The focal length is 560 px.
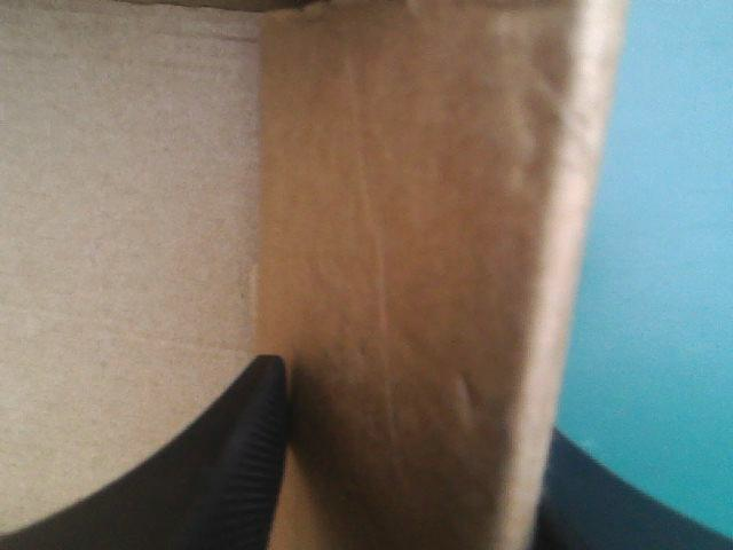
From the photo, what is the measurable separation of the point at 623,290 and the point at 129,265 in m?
0.14

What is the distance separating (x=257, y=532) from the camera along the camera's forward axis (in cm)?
9.6

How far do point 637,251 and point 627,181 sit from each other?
0.02 m

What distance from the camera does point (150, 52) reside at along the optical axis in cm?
15.0

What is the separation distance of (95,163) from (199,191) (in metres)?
0.03

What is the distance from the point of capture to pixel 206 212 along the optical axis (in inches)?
6.22

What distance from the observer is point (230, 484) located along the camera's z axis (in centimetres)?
7.7

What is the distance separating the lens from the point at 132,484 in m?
0.07

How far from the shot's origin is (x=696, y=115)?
0.469ft

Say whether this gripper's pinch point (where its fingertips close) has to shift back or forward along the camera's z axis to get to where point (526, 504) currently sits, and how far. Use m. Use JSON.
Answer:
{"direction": "back", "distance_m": 0.047}

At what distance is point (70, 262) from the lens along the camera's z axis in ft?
0.55

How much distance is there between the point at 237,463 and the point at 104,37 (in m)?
0.12

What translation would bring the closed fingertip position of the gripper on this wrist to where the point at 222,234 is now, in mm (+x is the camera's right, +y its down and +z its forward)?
(-41, -36, 37)

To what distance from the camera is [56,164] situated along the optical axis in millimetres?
160

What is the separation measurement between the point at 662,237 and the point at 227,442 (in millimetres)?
124

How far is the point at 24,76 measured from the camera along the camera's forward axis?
0.15 metres

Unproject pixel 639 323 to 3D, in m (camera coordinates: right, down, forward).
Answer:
(0.076, 0.021, 0.158)

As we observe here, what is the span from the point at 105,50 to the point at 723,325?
181 millimetres

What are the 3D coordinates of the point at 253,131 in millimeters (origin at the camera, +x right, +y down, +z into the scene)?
(-30, -31, 151)

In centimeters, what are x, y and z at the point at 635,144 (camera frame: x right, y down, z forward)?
(6.9, -2.7, 14.6)

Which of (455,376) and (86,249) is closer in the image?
(455,376)

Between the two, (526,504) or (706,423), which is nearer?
(526,504)

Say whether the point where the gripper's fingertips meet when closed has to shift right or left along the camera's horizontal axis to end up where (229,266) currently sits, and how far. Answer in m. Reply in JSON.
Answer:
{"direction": "left", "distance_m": 0.040}

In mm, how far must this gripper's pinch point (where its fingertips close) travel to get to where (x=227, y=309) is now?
61

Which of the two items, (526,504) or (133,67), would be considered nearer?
(526,504)
